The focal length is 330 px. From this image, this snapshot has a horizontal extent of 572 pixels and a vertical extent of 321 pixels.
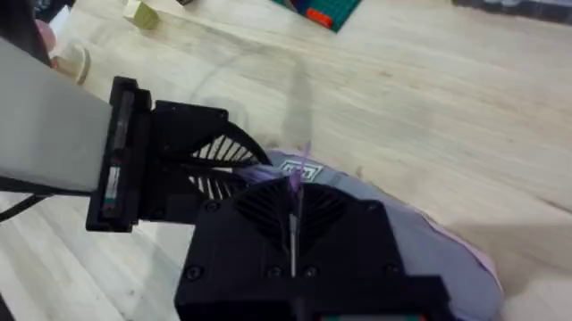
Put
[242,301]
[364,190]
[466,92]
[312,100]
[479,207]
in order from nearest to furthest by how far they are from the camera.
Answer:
[242,301], [364,190], [479,207], [466,92], [312,100]

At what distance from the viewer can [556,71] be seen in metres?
0.260

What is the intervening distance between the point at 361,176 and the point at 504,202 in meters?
0.114

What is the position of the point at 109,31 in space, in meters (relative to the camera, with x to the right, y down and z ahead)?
(-0.304, -0.210, 0.550)

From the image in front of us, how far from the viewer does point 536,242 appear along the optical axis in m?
0.239

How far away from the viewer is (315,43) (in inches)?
14.41

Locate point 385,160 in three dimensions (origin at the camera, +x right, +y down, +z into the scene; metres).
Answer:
(0.088, 0.004, 0.301)

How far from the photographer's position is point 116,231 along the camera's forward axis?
0.215 meters

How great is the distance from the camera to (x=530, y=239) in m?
0.241

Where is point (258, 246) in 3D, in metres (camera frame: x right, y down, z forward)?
(-0.012, 0.035, 0.126)

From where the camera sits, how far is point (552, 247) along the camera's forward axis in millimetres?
234

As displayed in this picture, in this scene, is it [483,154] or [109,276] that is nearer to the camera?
[483,154]

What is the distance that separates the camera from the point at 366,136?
314mm

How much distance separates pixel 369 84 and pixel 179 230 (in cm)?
26.9

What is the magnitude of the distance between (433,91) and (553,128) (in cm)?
9.4

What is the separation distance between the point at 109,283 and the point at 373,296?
416 millimetres

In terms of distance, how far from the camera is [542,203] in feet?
0.798

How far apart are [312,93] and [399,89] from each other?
89mm

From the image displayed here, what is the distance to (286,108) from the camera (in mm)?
361

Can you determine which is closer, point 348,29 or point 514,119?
point 514,119

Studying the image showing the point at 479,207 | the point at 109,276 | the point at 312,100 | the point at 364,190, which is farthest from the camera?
the point at 109,276

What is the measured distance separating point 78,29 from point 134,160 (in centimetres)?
53.8

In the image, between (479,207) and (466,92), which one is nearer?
(479,207)
